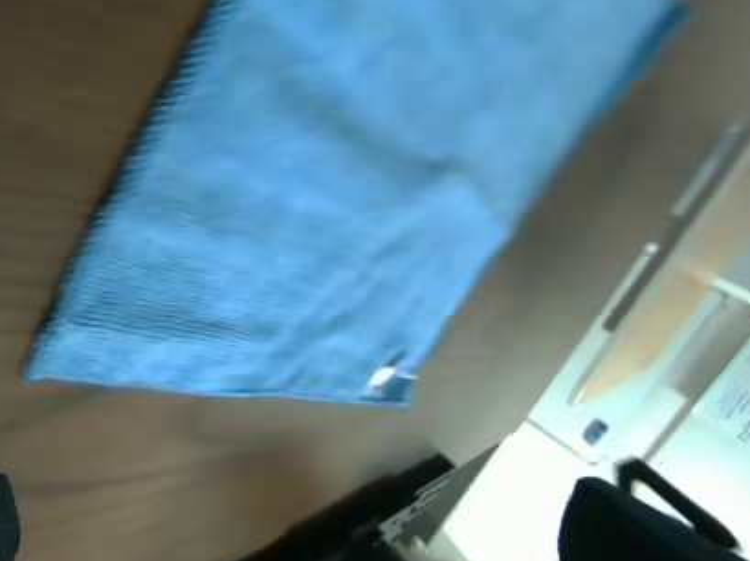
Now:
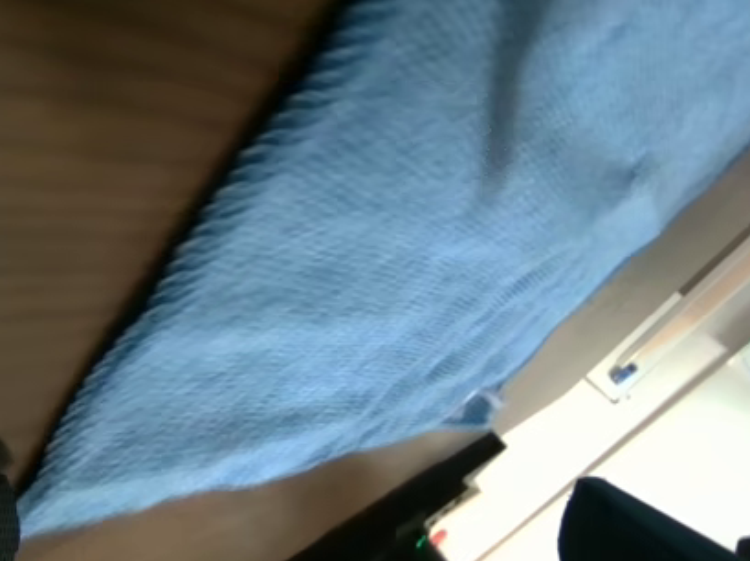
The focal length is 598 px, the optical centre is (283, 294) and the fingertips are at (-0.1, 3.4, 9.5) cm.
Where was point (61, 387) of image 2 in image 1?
[64, 245]
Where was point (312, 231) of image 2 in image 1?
[201, 169]
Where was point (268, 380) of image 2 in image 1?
[191, 283]
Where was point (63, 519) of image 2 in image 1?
[66, 361]
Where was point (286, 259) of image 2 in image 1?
[187, 181]
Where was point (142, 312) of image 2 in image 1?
[108, 197]
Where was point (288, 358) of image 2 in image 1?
[202, 267]
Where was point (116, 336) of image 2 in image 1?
[96, 212]
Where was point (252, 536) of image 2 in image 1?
[205, 498]
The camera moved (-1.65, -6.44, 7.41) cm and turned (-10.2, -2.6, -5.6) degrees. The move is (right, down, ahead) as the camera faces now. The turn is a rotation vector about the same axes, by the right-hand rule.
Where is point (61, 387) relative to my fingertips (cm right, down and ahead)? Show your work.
In image 1: (64, 245)
Lens distortion: small
With the camera's turn undone = (64, 245) rotated by (10.2, 2.6, 5.6) degrees = (99, 116)
Parallax in y = 116 - 387 = -271 px
Pixels from centre = 116 - 294 = -178 px
Depth = (focal length × move down - pixels from centre × move ahead) / parallax = (598 × (-6.44) - (-178) × 7.41) / (-271) = (-3851.12 - (-1318.98)) / (-271) = -2532.14 / (-271) = 9.3 cm
Right of the camera = (x - centre x) × depth / focal length = (61 - 283) × 9.3 / 598 = -3.5 cm
Down from the camera = (y - centre y) × depth / focal length = (387 - 294) × 9.3 / 598 = 1.4 cm
From the fingertips = (right, down, depth) - fingertips = (-3.5, 1.4, 9.3) - (-0.1, 3.4, 9.5) = (-3.4, -2.0, -0.2) cm
Would closing now pinch that exact spot? maybe
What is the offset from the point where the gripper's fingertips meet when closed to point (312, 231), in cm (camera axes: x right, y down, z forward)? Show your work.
In image 1: (201, 169)
Lens distortion: small
With the camera's turn undone = (201, 169) rotated by (10.2, 2.6, 5.6) degrees = (243, 47)
Parallax in y = 47 - 231 = -184 px
Pixels from centre = 47 - 294 = -247 px
Depth = (focal length × move down - pixels from centre × move ahead) / parallax = (598 × (-6.44) - (-247) × 7.41) / (-184) = (-3851.12 - (-1830.27)) / (-184) = -2020.85 / (-184) = 11.0 cm
Right of the camera = (x - centre x) × depth / focal length = (312 - 283) × 11.0 / 598 = 0.5 cm
Down from the camera = (y - centre y) × depth / focal length = (231 - 294) × 11.0 / 598 = -1.2 cm
From the fingertips = (right, down, depth) - fingertips = (0.5, -1.2, 11.0) - (-0.1, 3.4, 9.5) = (0.6, -4.6, 1.5) cm
Would closing now pinch that exact spot? no
